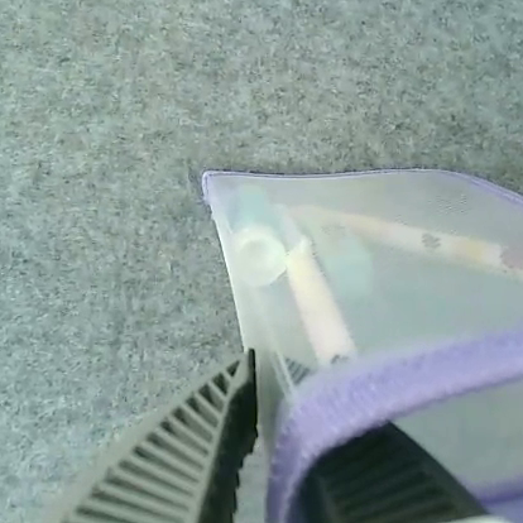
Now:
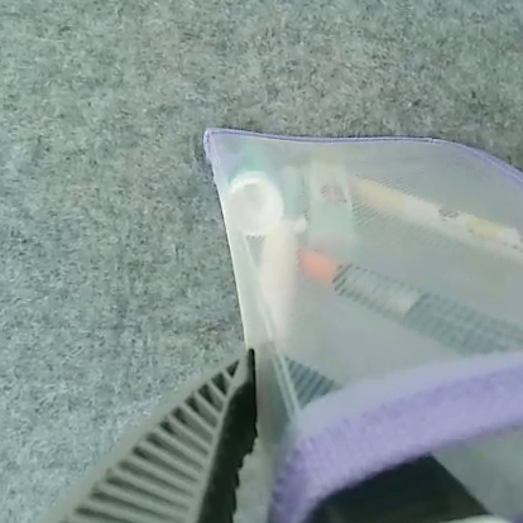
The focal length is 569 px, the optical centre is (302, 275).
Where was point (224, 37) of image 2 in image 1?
[215, 66]
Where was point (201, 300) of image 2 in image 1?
[195, 315]
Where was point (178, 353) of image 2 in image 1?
[174, 367]
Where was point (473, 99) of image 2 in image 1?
[452, 121]
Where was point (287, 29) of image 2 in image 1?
[275, 58]
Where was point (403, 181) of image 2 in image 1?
[387, 199]
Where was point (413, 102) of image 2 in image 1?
[396, 126]
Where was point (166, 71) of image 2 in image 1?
[160, 98]
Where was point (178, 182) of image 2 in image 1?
[173, 203]
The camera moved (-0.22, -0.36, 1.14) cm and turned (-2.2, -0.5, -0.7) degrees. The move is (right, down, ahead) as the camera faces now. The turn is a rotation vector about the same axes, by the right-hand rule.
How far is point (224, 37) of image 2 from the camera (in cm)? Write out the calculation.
Match in image 1: (215, 66)
Lens distortion: small
Without the rotation = (215, 66) rotated by (2.2, 0.5, 0.7) degrees = (222, 40)
Disparity in y = 40 - 37 = 3 px, too small to triangulate
Estimated depth ≈ 27.7 cm
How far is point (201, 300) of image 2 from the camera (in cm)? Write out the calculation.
Match in image 1: (195, 315)
Lens distortion: small
Without the rotation = (195, 315) rotated by (2.2, 0.5, 0.7) degrees = (200, 292)
Disparity in y = 292 - 300 = -8 px, too small to triangulate
Estimated depth ≈ 26.8 cm
